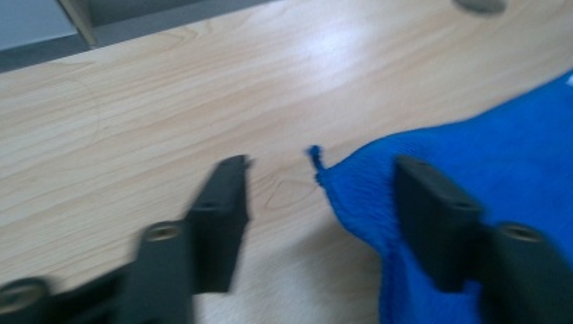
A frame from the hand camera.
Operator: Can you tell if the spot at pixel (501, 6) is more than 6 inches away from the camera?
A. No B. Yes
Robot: B. Yes
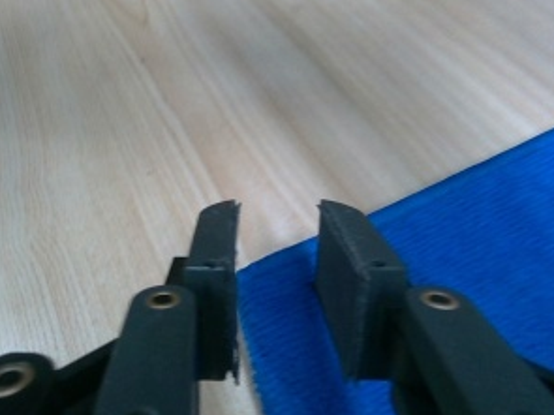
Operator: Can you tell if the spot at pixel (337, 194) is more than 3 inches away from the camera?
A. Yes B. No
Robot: A. Yes
